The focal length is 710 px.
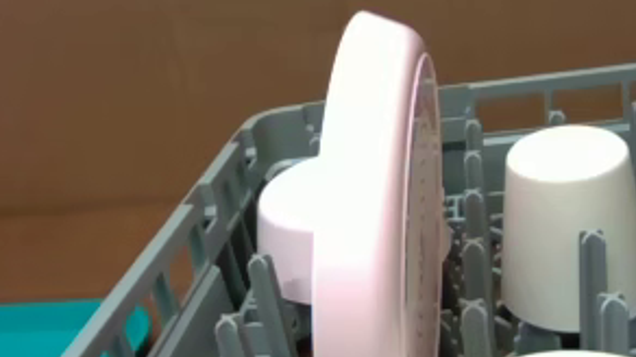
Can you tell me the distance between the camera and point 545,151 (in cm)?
34.1

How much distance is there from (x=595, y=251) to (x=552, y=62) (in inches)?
11.72

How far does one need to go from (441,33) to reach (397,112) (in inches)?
15.54

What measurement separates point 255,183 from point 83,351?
0.240 metres

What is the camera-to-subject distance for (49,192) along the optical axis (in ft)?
2.442

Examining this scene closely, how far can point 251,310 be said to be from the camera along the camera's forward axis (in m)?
0.445

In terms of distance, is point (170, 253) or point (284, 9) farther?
point (284, 9)

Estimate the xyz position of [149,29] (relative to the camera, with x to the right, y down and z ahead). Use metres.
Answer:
(-0.149, -0.132, 0.642)

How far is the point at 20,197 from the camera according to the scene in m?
0.754

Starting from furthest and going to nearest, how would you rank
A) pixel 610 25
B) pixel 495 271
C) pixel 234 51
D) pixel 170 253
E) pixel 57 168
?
pixel 57 168 > pixel 234 51 > pixel 610 25 > pixel 495 271 > pixel 170 253

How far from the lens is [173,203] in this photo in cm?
69.5

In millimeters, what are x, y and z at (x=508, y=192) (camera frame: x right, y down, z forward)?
(94, 7, 344)

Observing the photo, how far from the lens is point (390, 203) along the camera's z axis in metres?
0.201

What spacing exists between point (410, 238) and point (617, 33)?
0.422m

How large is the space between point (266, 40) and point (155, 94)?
4.87 inches

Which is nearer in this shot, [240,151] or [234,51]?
[240,151]

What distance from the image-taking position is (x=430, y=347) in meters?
0.265

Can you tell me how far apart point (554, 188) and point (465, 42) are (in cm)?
29.1

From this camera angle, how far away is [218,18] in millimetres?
624

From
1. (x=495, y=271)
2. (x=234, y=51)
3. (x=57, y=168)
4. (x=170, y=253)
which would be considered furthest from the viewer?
(x=57, y=168)

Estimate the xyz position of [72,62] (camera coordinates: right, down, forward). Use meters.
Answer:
(-0.228, -0.108, 0.674)

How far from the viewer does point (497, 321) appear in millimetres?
377

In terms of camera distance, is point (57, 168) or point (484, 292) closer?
point (484, 292)
